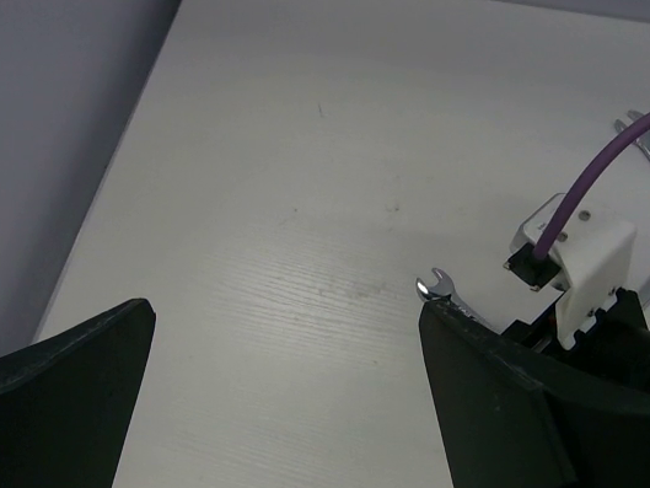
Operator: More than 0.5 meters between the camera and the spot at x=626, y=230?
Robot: no
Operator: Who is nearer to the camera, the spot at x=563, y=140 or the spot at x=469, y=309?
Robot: spot at x=469, y=309
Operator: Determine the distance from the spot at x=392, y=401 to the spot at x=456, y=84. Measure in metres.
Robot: 0.329
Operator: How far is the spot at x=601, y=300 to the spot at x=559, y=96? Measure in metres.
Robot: 0.297
